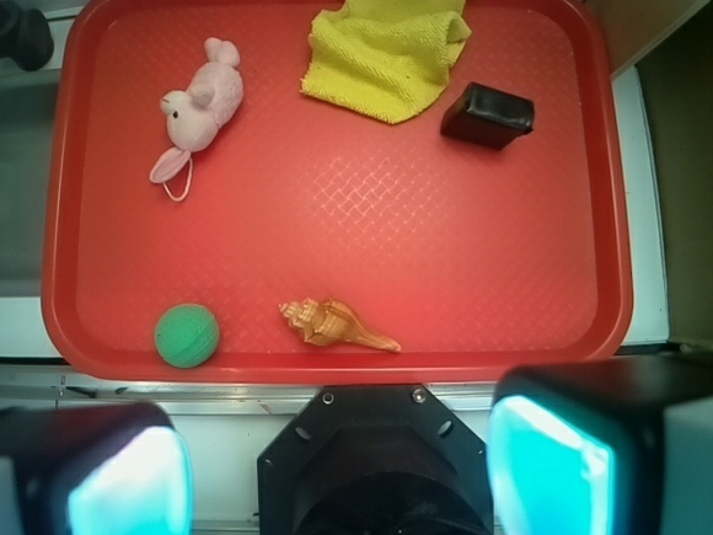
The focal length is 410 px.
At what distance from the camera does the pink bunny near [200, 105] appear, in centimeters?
25.9
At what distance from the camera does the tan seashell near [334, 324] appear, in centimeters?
25.8
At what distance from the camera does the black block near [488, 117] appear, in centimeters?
26.4
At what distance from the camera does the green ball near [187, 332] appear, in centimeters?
24.2
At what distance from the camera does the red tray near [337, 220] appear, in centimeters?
29.1
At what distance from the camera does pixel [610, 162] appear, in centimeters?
29.5
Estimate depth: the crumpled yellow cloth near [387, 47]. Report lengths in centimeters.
28.8
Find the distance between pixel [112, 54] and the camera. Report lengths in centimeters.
29.5
